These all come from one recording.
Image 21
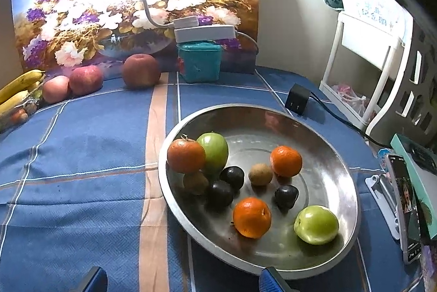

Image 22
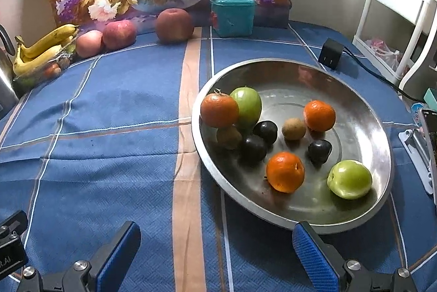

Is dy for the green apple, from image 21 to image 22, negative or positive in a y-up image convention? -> positive
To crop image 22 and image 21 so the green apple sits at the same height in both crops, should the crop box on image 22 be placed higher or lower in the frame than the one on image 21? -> higher
